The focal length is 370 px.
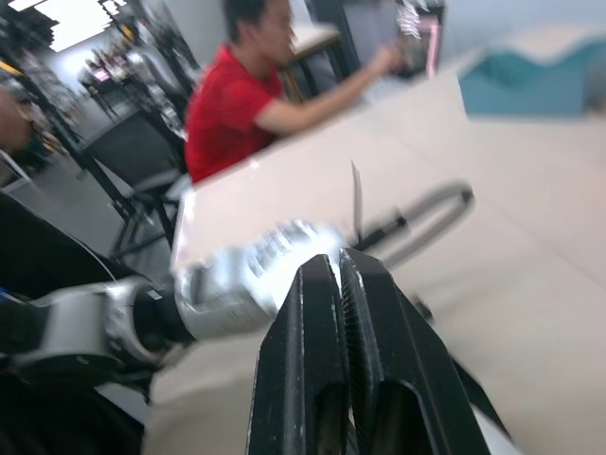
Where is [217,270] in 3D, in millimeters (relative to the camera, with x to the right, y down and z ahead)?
(-62, 30, 264)

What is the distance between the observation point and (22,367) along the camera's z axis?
10.18 inches

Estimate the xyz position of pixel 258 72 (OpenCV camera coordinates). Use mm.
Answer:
(-118, -395, 933)

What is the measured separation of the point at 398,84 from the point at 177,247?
0.627 meters

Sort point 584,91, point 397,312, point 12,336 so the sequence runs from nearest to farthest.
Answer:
point 397,312
point 12,336
point 584,91

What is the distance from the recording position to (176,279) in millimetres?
279

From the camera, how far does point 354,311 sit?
73 millimetres

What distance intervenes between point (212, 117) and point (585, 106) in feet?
2.480

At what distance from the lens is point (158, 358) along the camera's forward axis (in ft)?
0.953

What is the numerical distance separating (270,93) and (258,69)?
65mm

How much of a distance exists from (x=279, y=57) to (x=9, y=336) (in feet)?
2.763

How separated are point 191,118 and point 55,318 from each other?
0.768 m

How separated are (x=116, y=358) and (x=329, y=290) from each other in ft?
0.872

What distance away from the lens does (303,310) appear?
0.228 feet

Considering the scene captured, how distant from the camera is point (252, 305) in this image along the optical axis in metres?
0.249

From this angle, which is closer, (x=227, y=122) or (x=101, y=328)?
(x=101, y=328)

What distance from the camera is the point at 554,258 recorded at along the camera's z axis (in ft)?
1.005

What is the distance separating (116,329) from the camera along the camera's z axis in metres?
0.274

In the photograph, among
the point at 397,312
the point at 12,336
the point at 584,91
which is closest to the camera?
the point at 397,312

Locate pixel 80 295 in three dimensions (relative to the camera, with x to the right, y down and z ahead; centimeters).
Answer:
(-17.6, 5.2, 28.8)

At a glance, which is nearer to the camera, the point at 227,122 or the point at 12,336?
the point at 12,336

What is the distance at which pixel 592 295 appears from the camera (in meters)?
0.269

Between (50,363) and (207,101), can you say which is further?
(207,101)
